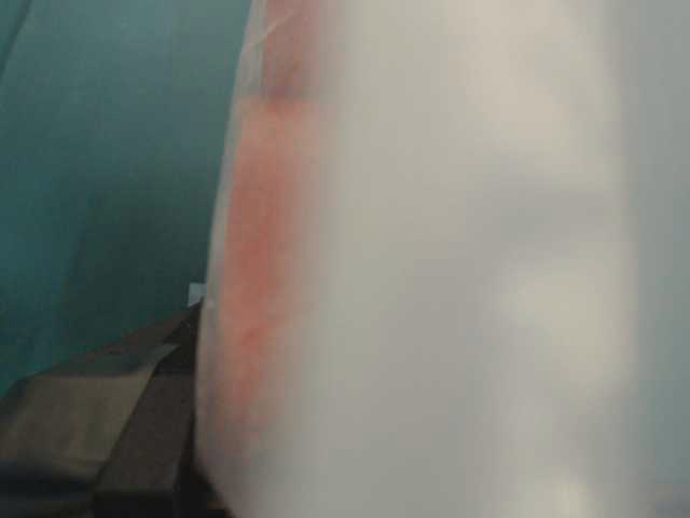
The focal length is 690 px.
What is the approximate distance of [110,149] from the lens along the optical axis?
198 millimetres

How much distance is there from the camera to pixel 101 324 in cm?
17.9

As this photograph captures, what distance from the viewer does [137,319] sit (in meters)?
0.180

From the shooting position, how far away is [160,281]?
0.185 meters

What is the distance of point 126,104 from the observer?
0.660 feet

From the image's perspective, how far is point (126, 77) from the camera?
0.671 ft

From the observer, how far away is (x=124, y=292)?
0.599ft
